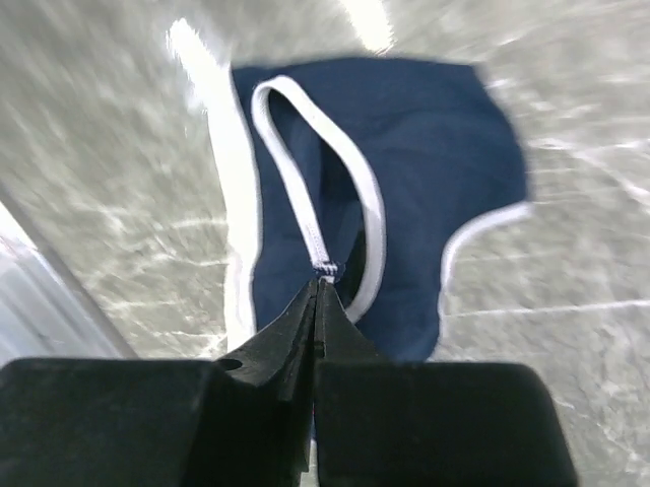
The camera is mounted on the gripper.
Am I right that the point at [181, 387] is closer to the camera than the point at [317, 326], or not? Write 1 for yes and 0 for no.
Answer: 1
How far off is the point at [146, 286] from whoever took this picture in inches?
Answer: 10.7 inches
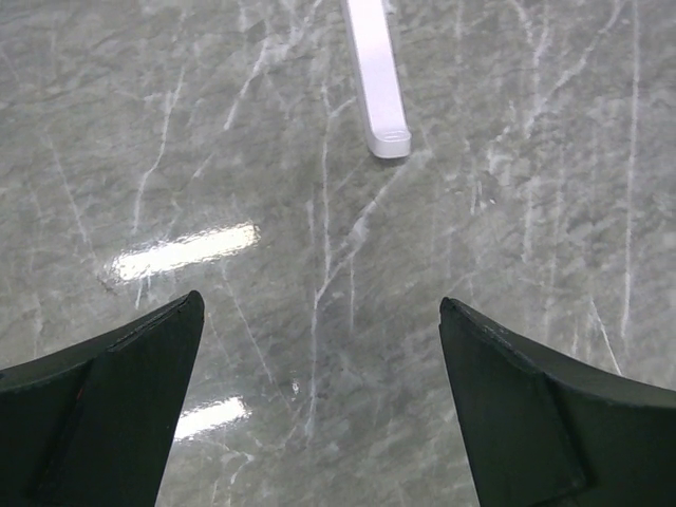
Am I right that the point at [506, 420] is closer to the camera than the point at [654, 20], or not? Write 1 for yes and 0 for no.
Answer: 1
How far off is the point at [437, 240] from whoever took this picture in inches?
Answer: 13.6 inches
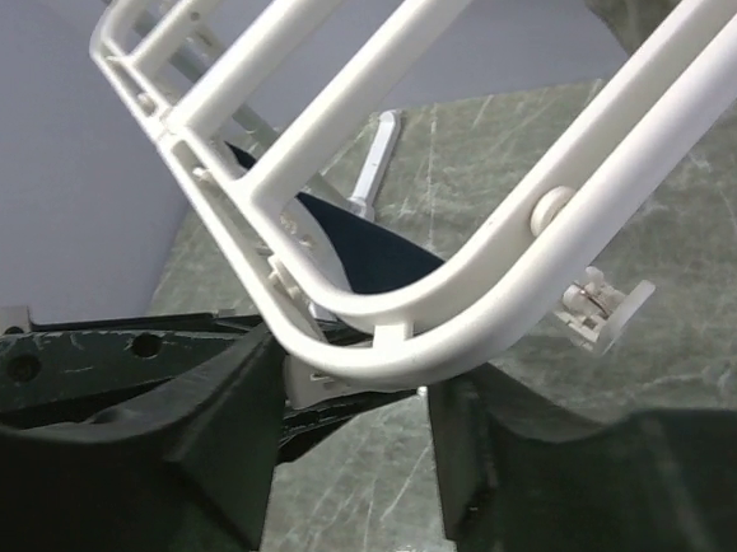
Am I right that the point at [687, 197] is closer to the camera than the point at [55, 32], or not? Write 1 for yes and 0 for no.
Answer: 1
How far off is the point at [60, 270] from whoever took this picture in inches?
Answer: 33.9 inches
